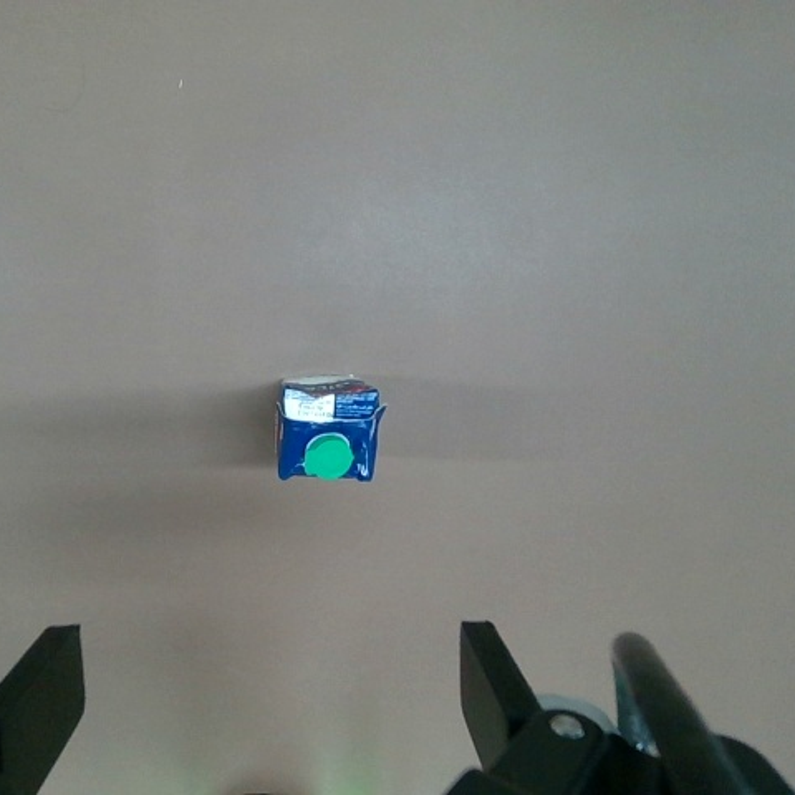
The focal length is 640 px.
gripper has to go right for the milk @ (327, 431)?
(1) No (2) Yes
(2)
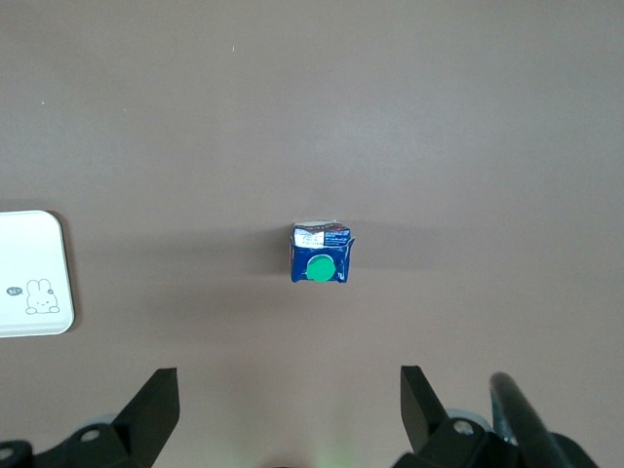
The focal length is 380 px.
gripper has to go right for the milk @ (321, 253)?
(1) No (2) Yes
(2)
